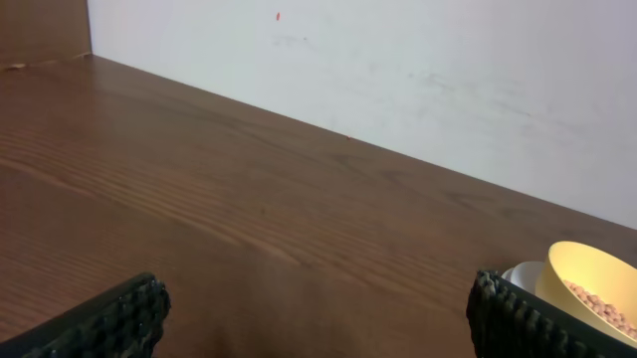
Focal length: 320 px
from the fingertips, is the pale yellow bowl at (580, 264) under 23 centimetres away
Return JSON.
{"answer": false}

